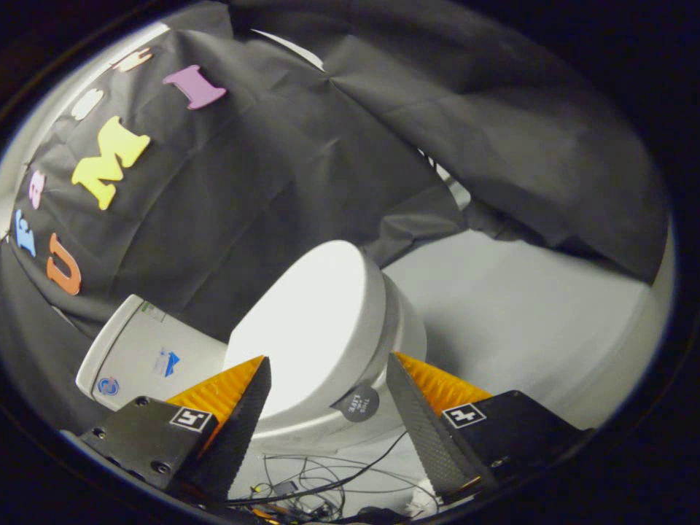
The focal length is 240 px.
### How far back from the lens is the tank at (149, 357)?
326 mm

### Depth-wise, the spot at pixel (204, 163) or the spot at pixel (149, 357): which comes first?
the spot at pixel (149, 357)

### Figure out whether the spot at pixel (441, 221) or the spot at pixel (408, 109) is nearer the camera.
the spot at pixel (408, 109)

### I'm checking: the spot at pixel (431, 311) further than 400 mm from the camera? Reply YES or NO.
YES

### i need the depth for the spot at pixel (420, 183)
903 mm

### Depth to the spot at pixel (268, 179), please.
870 mm

